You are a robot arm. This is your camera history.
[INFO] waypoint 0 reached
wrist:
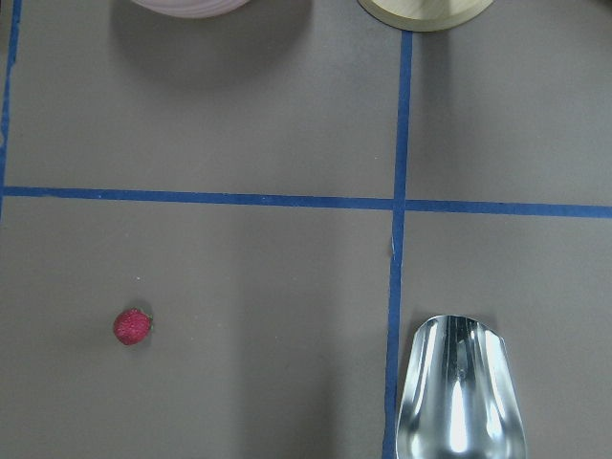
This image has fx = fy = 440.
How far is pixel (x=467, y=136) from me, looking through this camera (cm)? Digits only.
38.7
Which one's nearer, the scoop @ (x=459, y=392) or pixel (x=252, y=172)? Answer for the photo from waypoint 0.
scoop @ (x=459, y=392)
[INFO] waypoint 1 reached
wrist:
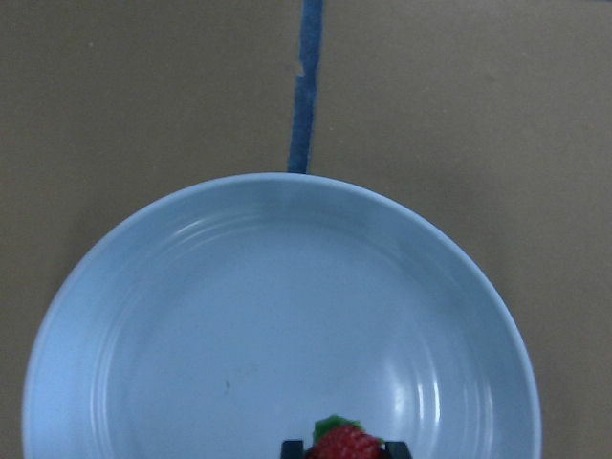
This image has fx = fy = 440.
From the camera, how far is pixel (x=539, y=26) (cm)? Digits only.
18.9
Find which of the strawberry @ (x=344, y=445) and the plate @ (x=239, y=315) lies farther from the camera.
plate
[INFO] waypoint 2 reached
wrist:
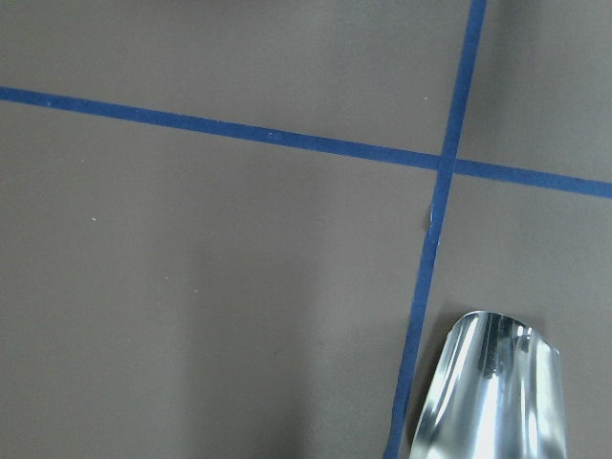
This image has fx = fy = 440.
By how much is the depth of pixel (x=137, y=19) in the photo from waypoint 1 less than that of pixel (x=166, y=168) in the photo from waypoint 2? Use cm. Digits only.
12.1
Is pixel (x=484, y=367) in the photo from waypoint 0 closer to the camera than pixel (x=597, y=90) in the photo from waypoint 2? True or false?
False.
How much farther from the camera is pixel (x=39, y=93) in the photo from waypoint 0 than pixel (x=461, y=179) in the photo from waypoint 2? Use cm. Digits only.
14.7
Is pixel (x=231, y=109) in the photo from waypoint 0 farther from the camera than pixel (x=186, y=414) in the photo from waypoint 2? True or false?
True.
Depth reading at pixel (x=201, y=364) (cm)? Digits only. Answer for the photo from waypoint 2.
32.1
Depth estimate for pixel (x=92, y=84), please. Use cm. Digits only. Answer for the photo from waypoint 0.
44.0
